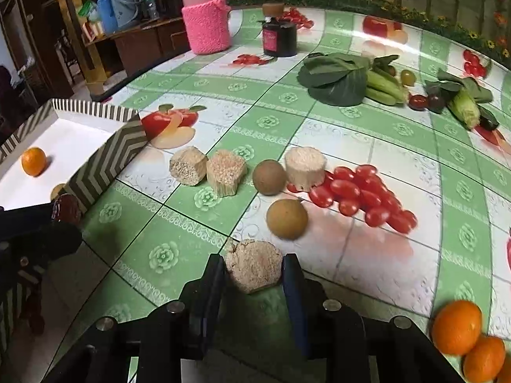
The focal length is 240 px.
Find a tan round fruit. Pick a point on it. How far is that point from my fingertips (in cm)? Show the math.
Where the fingertips would meet: at (253, 265), depth ≈ 12.9 cm
Tan round fruit: at (287, 216), depth ≈ 13.1 cm
Ahead = object depth - fingertip depth = 13.1 - 12.9 = 0.2 cm
Right of the fingertips ≈ 1.9 cm
Down from the fingertips ≈ -2.7 cm
Straight-line distance = √(ahead² + right² + down²) = √(0.2² + 1.9² + (-2.7)²) = 3.3 cm
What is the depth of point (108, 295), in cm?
12.5
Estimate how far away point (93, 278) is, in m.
0.133
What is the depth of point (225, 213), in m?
0.159
